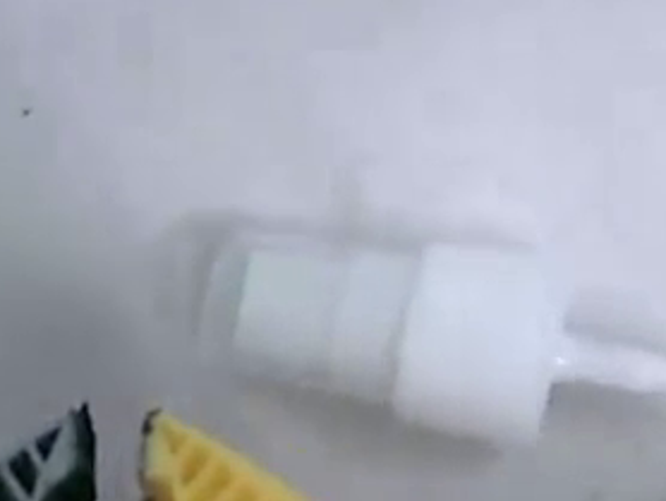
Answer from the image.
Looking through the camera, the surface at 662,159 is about 14.3 cm away.
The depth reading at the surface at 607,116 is 14.0 cm.
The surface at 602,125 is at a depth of 14.1 cm.
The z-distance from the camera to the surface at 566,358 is 15.2 cm.
